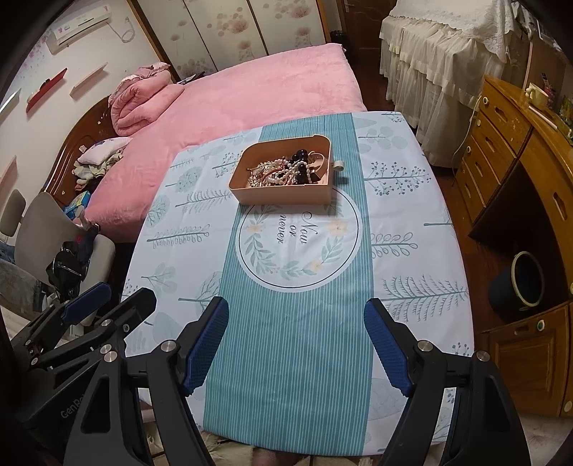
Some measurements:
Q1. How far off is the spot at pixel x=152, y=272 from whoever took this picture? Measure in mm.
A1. ~388 millimetres

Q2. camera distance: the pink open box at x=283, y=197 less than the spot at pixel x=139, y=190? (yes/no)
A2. yes

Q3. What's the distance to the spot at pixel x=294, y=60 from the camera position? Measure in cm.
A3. ~114.7 centimetres

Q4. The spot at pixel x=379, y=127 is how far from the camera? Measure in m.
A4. ~0.424 metres

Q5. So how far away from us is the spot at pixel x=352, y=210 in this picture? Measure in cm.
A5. ~34.2 centimetres

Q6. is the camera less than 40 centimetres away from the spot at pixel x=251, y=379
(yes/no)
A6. yes

